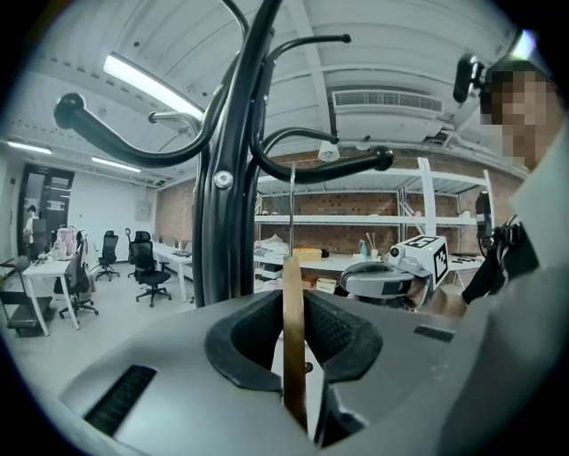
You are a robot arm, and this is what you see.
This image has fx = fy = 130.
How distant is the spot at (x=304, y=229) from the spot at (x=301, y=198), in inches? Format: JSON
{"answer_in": 17.6}
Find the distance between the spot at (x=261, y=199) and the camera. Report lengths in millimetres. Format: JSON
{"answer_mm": 2093}
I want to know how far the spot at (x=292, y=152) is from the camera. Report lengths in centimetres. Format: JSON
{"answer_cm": 203.4}
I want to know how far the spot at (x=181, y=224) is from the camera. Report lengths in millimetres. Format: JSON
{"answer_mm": 2936}
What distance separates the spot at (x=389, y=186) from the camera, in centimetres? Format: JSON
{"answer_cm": 132.7}
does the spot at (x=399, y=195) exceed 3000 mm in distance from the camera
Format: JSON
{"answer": false}
